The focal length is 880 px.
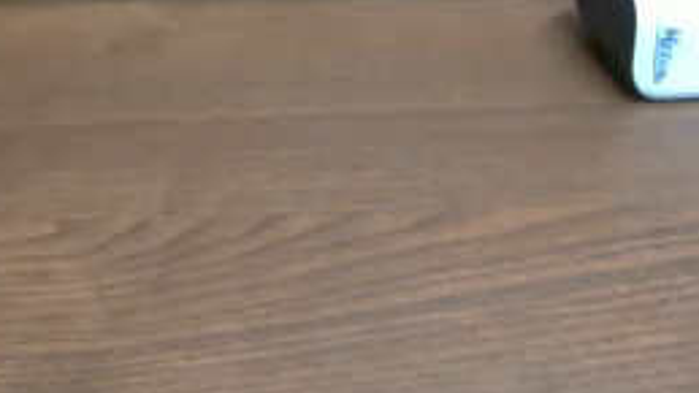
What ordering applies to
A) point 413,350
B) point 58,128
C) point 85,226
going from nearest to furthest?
point 413,350
point 85,226
point 58,128

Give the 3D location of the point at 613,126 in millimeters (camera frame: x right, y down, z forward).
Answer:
(139, -38, 481)

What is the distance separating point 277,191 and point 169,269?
73 mm

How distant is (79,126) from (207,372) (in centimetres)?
19.6

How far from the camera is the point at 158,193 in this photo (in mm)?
419

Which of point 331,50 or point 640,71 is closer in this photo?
point 640,71

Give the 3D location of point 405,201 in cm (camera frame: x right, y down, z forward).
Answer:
(2.5, 0.2, 42.1)

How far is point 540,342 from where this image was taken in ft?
1.14

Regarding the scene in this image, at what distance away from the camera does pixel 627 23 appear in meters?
0.49

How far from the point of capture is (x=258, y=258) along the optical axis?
38.2 centimetres

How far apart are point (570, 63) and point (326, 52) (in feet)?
0.48

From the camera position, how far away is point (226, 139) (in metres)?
0.46

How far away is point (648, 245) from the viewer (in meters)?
0.40

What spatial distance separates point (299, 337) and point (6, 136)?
0.705 ft

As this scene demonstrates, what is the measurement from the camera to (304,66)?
53.0cm

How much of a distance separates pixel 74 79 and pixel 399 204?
0.22 meters

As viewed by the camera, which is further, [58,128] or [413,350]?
[58,128]

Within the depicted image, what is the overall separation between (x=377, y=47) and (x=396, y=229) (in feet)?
0.60

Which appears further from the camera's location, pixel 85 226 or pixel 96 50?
pixel 96 50

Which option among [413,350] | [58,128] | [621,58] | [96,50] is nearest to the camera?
[413,350]

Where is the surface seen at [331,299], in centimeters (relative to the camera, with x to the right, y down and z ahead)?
(-0.8, 4.1, 36.5)

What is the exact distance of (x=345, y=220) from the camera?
0.41 metres

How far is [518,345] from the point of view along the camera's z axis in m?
0.35
